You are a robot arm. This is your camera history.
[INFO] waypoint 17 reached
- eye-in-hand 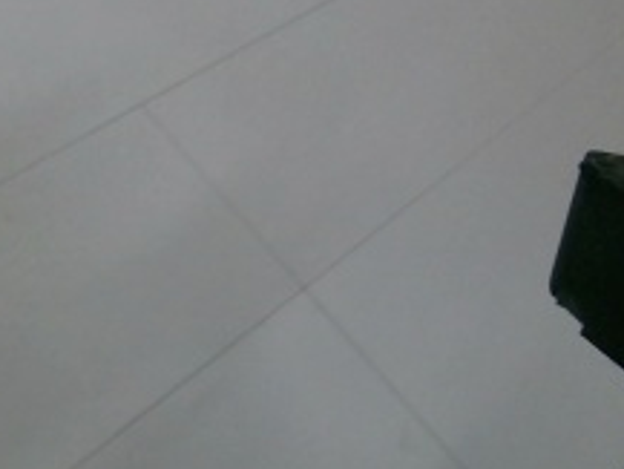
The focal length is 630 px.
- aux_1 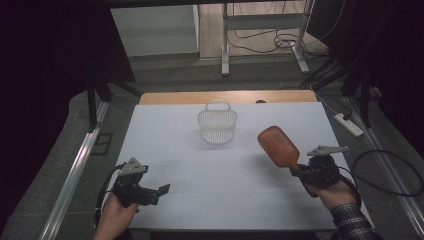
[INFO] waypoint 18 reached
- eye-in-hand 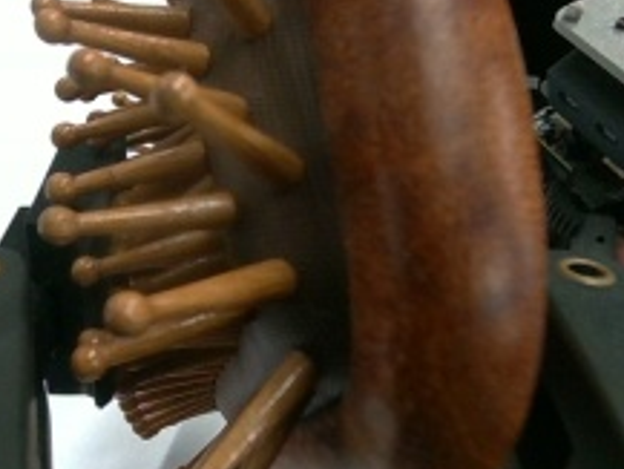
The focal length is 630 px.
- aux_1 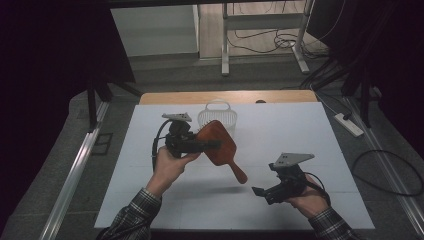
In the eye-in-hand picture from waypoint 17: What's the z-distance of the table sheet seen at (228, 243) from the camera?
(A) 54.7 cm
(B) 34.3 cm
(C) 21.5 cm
(C) 21.5 cm
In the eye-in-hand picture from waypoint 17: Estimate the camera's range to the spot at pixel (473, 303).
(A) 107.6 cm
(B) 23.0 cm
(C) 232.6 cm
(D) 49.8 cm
(B) 23.0 cm
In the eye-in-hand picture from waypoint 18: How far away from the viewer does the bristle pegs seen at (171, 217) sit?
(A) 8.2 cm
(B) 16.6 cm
(A) 8.2 cm
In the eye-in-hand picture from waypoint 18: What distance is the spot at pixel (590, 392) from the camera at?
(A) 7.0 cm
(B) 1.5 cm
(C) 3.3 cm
(A) 7.0 cm
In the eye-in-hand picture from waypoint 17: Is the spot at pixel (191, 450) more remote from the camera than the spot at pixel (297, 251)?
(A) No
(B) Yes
(A) No
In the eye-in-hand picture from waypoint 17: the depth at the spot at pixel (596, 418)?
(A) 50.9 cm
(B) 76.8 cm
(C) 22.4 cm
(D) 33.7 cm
(C) 22.4 cm
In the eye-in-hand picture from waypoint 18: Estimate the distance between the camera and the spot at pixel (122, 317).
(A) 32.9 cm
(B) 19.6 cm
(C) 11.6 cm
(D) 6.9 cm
(D) 6.9 cm
